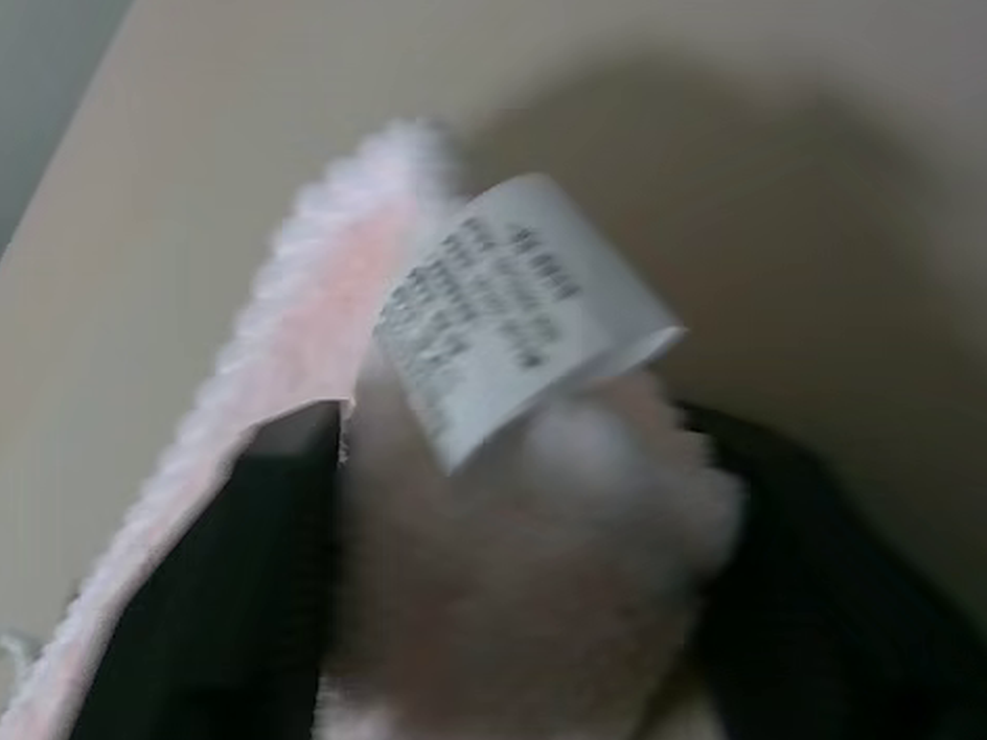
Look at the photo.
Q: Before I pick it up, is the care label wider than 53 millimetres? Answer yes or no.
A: no
